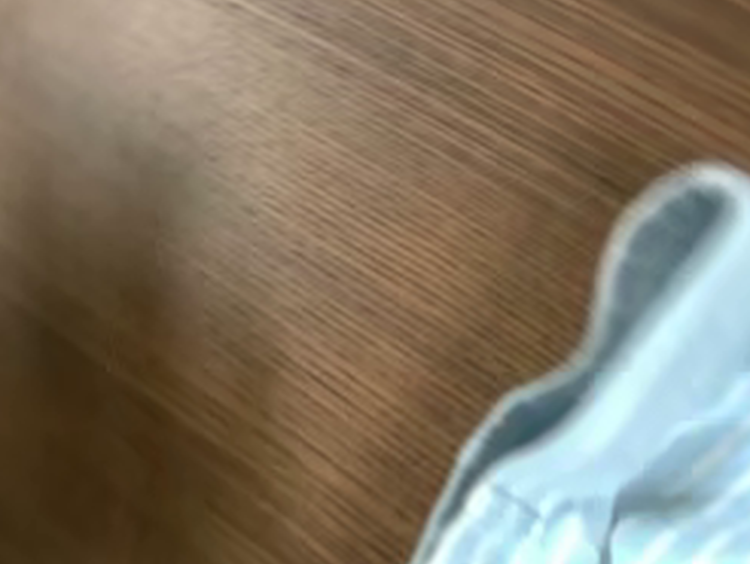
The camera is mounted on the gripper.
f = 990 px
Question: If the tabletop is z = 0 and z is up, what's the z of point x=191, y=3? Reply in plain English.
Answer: It's 0.0 cm up.

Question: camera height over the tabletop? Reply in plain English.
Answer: It's 25.7 cm up.

